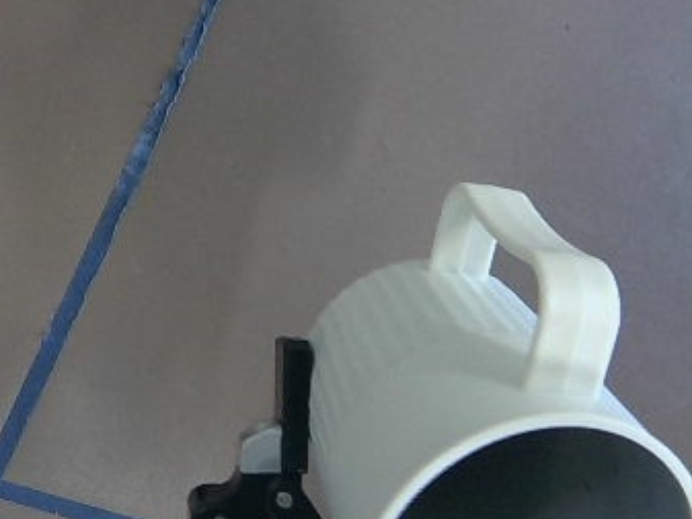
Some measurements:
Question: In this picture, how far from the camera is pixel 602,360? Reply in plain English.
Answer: Close to 22.2 centimetres.

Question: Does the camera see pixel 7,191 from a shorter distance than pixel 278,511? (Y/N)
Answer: N.

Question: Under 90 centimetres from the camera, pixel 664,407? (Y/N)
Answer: Y.

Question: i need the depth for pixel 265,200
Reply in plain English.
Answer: I'd estimate 45.5 centimetres.

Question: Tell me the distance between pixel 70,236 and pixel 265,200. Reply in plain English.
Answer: Around 9.3 centimetres, point to point.

